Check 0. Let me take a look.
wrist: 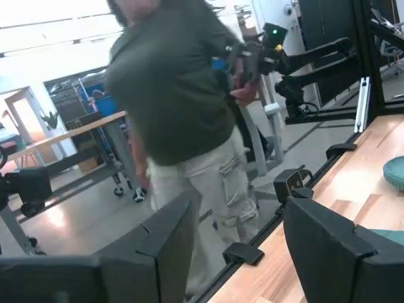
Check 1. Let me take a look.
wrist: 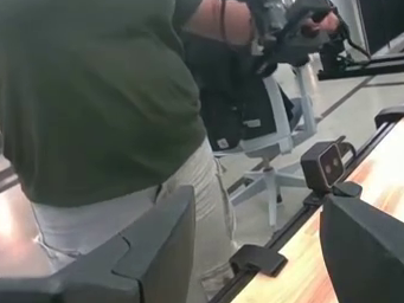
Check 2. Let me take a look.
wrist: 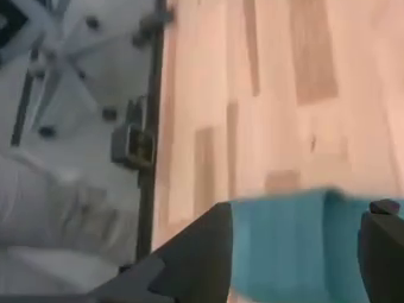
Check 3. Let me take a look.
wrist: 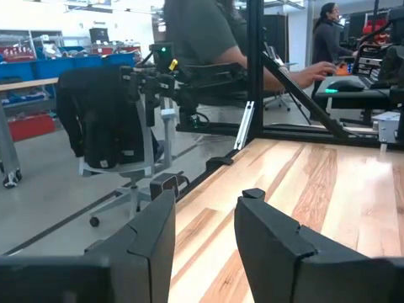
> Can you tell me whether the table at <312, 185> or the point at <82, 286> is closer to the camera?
the point at <82, 286>
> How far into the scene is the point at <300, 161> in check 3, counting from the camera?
63.1 cm
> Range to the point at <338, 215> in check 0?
7.8 cm
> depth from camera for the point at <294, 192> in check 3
50.2 cm
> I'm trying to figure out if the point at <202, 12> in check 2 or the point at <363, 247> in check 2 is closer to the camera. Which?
the point at <363, 247> in check 2
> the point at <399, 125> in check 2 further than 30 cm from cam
yes
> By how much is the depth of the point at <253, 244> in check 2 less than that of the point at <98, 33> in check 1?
14.6 cm
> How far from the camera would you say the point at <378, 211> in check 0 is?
36.9 cm
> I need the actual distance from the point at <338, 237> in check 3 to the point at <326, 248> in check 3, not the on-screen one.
36.5 cm
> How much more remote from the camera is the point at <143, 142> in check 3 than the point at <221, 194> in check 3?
106.8 cm
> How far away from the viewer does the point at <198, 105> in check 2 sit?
49.5 cm
